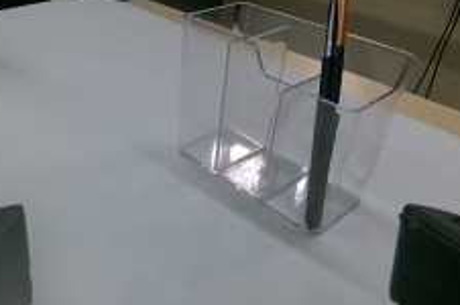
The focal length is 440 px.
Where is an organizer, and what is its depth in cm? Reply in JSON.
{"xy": [253, 102], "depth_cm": 25.9}
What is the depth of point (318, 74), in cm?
28.6
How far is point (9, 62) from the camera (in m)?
0.46
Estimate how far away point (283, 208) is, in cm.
27.6
